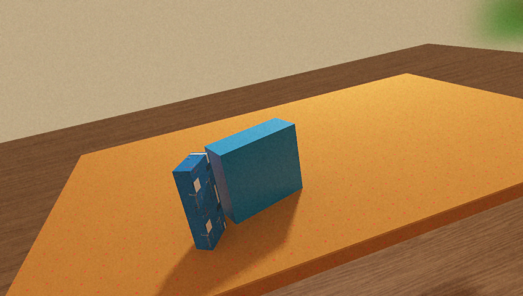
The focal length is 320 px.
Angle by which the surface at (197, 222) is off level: 90 degrees
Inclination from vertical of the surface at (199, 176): 0 degrees
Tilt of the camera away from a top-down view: 65 degrees
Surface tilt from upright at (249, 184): 0 degrees
